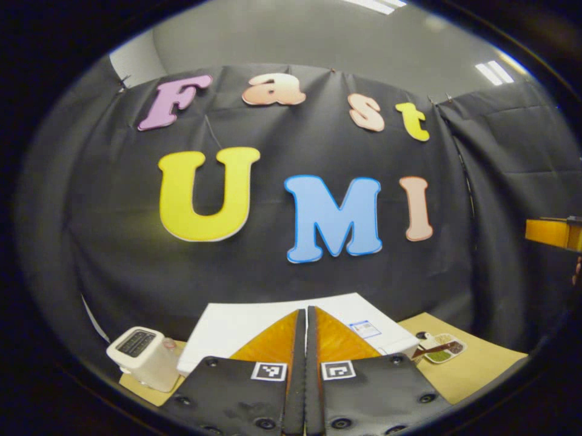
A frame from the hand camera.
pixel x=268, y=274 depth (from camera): 587 mm
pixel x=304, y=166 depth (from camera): 640 mm
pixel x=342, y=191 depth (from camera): 659 mm
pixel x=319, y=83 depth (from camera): 676 mm
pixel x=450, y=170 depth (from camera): 752 mm
